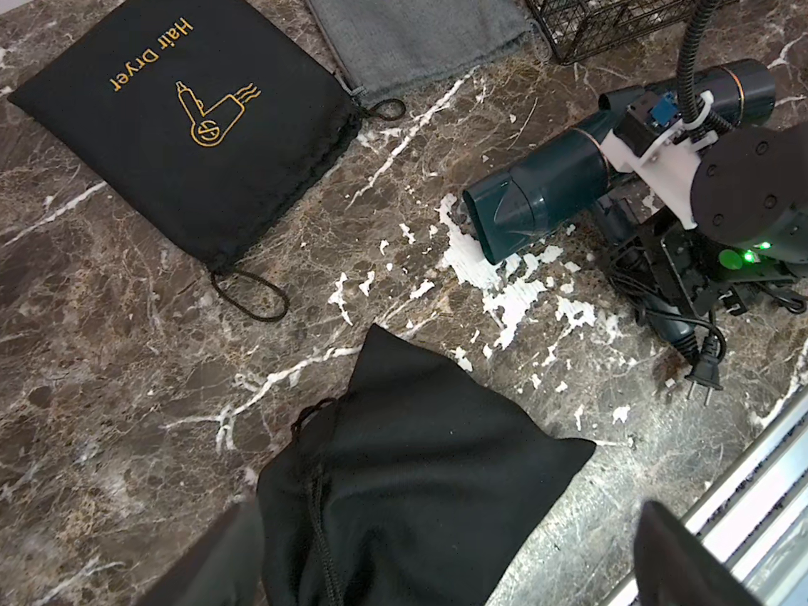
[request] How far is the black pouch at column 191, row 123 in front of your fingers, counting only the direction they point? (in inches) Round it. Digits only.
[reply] 15
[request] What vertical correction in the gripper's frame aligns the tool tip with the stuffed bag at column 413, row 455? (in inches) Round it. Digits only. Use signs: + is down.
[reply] +7
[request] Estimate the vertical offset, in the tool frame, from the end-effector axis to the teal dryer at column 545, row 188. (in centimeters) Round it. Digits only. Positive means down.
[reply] +5
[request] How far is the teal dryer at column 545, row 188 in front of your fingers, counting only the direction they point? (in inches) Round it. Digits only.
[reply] 12
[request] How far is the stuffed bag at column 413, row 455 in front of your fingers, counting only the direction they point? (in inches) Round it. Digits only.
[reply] 7
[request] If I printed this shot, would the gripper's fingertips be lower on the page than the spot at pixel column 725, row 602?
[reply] no
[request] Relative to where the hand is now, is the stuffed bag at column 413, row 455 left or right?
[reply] left
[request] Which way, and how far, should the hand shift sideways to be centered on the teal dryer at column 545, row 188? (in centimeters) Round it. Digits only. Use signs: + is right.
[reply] +8
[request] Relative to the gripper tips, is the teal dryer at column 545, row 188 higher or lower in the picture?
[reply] higher
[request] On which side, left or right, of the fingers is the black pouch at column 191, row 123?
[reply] left
